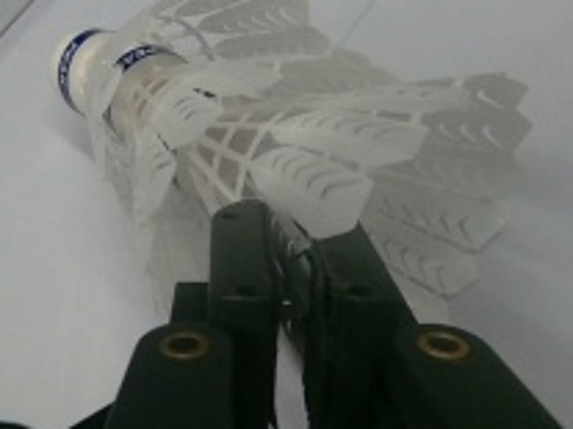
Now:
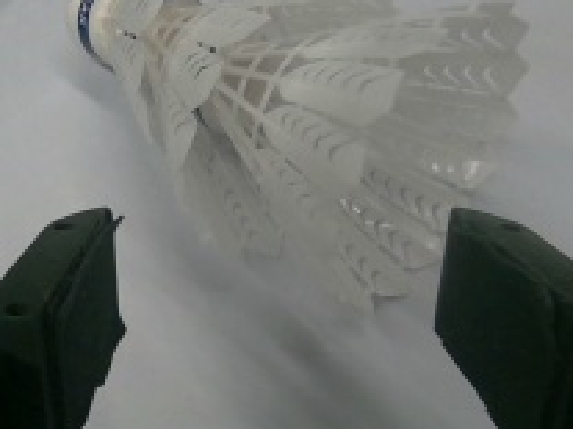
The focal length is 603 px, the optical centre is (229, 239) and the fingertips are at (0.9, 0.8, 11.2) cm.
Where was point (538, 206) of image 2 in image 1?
[564, 256]
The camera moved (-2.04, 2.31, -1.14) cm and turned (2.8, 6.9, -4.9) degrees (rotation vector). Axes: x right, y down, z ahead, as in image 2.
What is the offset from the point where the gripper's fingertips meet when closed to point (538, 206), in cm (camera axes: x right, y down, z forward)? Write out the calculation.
Same point in image 1: (564, 256)
Lens distortion: small
Corrected for the turn = (564, 256) rotated by (-2.8, -6.9, 4.9) degrees = (472, 308)
Shift in y = 308 - 206 = 102 px
Pixels from centre = 308 - 239 = 69 px
Depth = (focal length * move down - pixels from centre * move ahead) / shift = (603 * 2.31 - 69 * (-1.14)) / 102 = (1392.93 - (-78.66)) / 102 = 1471.59 / 102 = 14.4 cm
Right of the camera = (x - centre x) * depth / focal length = (538 - 229) * 14.4 / 603 = 7.4 cm
Down from the camera = (y - centre y) * depth / focal length = (206 - 239) * 14.4 / 603 = -0.8 cm
Offset = (right, down, depth) - fingertips = (7.4, -0.8, 14.4) - (0.9, 0.8, 11.2) = (6.5, -1.6, 3.2) cm
Is that point where the fingertips would close? no
